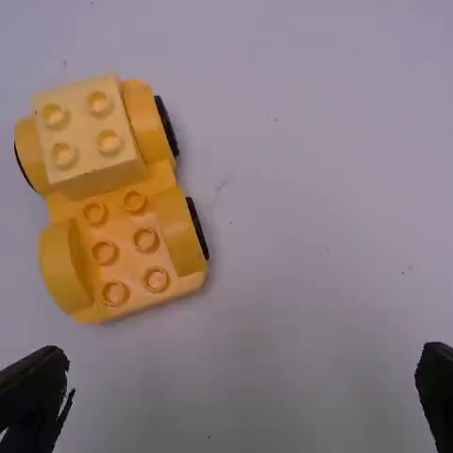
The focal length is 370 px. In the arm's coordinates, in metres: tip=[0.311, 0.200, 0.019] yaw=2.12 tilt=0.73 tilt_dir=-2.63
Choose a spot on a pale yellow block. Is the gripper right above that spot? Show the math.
Pale yellow block: pixel (90, 134)
Where the gripper would land: (240, 355)
Gap right in the image ≈ -0.053 m
Gap up in the image ≈ 0.077 m
Image right, in the arm's axes = (cos(yaw), sin(yaw)) = (cos(2.12), sin(2.12)) = (-0.522, 0.853)
Image up, in the arm's axes = (-sin(yaw), cos(yaw)) = (-0.853, -0.522)
Move = gap right × image right + gap up × image up = -0.053 × (-0.522, 0.853) + 0.077 × (-0.853, -0.522) = (-0.038, -0.085) m
Target = tip + move = (0.311, 0.200) + (-0.038, -0.085) = (0.273, 0.115) m
Length of the move = √((-0.038)² + (-0.085)²) = 0.093 m
Lined up (within 0.02 m)? 0.093 ≥ 0.02, so no
